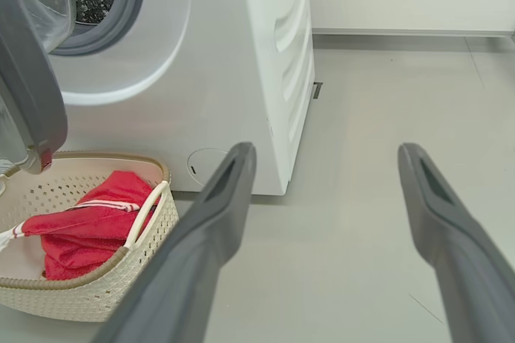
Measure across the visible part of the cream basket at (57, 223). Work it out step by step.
Actual span ≈ 23.2 cm
Edges: (16, 308), (93, 152)
Span in the image = sqrt((93 - 16)^2 + (308 - 152)^2) = 174 px
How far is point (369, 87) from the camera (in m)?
0.958
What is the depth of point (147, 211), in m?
0.466
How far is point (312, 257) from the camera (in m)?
0.564
